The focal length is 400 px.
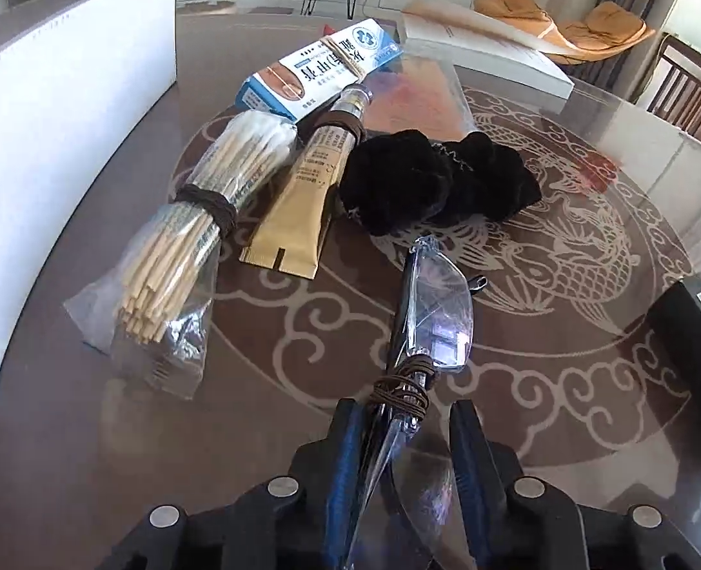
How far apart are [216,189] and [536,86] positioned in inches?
15.30

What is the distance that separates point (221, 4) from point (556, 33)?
203.3 cm

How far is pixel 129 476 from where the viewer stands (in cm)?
10.5

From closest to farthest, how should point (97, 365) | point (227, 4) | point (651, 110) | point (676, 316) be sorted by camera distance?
1. point (97, 365)
2. point (676, 316)
3. point (651, 110)
4. point (227, 4)

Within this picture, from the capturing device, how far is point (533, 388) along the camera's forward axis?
0.14 m

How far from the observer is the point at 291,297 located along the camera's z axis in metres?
0.15

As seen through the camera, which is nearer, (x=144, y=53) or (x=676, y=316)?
(x=676, y=316)

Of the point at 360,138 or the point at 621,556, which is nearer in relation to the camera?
the point at 621,556

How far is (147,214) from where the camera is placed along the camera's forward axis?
0.17 meters

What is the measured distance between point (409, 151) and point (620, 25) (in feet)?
7.53

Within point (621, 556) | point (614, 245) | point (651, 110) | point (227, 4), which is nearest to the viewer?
point (621, 556)

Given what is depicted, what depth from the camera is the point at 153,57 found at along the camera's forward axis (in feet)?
0.74

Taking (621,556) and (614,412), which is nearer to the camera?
(621,556)

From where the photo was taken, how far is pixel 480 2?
1625 millimetres

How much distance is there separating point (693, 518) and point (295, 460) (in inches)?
6.94

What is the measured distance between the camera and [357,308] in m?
0.16

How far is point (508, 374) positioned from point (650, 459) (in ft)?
0.26

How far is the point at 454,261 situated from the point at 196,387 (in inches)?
4.81

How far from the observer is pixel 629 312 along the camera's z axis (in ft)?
0.58

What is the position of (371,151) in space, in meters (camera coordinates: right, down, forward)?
(0.008, -0.057, 0.163)

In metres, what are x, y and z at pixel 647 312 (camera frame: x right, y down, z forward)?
(0.165, 0.013, 0.177)

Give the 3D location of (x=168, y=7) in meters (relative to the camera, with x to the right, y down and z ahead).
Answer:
(-0.142, -0.206, 0.220)

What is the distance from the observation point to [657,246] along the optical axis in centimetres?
22.2
